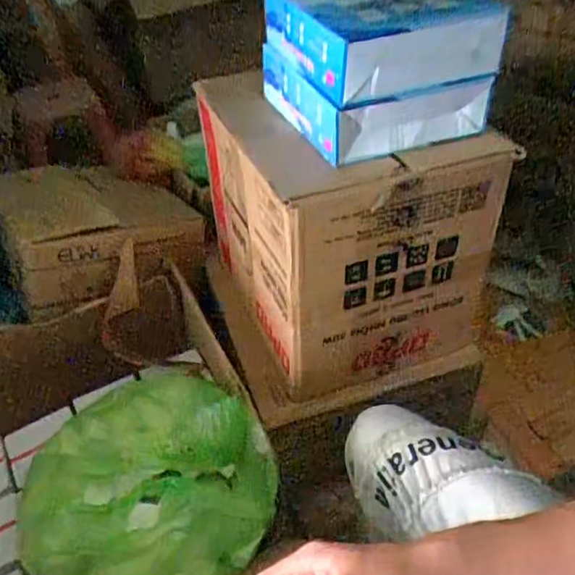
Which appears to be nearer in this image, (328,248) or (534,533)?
(534,533)

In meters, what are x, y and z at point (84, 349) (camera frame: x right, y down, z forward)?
(-0.373, 0.114, 1.062)

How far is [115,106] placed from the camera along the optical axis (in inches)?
47.58

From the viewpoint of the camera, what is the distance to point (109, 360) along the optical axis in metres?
1.080

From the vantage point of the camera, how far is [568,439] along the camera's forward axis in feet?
4.451

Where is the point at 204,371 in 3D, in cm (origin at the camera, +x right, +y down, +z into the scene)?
(-15.5, 15.8, 108.1)

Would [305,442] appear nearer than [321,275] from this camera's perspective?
No

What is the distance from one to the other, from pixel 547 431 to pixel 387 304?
76.3 centimetres

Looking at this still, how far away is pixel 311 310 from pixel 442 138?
0.950 ft

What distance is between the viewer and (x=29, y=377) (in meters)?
1.058

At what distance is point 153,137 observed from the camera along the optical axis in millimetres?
1236

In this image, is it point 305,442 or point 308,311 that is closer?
point 308,311

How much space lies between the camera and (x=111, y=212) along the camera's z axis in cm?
110.5

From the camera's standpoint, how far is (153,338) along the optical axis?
1.089 metres

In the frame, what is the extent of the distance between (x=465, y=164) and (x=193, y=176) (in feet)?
2.240

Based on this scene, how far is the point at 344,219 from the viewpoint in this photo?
708mm

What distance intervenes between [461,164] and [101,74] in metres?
0.734

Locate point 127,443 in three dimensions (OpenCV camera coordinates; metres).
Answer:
(-0.244, 0.239, 0.885)

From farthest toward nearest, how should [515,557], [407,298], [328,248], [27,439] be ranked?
1. [27,439]
2. [407,298]
3. [328,248]
4. [515,557]

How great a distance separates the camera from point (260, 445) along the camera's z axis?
2.555 feet

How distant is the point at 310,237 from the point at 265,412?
1.033 feet

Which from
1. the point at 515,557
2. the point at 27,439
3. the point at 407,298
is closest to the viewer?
the point at 515,557

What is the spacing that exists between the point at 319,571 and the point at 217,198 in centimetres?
74.3
